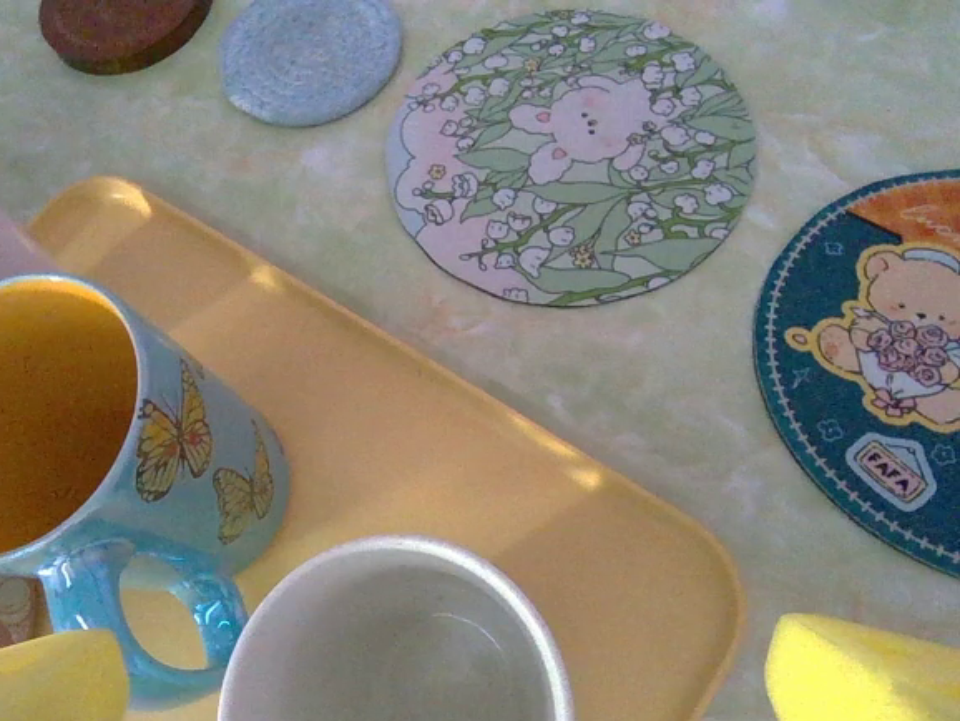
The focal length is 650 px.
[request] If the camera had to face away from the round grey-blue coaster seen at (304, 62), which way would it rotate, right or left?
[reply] Right
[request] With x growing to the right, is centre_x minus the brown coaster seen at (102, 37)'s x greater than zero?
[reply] Yes
